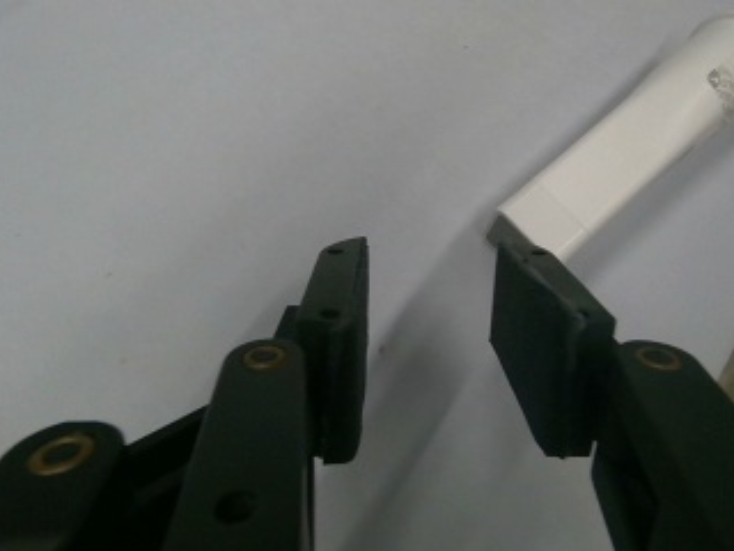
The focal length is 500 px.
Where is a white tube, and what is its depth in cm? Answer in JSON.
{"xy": [723, 72], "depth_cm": 12.7}
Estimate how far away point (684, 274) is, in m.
0.134
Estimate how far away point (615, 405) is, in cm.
7.1
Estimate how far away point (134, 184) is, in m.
0.133
